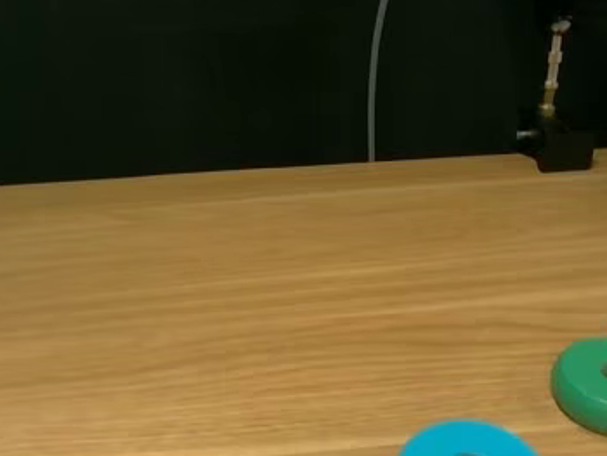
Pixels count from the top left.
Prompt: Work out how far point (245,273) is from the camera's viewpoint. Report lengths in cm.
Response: around 44.9 centimeters

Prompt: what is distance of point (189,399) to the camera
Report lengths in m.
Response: around 0.337 meters

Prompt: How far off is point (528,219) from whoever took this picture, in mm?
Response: around 508 millimeters

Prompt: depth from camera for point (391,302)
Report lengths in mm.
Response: around 412 millimeters

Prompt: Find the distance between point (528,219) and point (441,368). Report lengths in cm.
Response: around 19.9 centimeters

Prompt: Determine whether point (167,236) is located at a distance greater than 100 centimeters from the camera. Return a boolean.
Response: false

